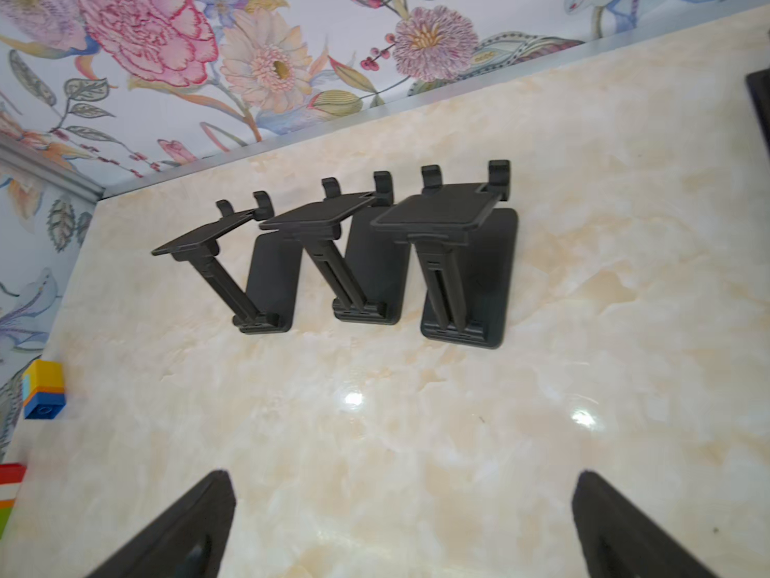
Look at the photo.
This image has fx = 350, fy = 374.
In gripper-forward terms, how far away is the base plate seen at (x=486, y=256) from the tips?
222 mm

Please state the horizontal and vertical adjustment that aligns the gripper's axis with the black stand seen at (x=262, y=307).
left 164 mm / down 96 mm

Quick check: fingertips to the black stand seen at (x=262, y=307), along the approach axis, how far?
284 mm

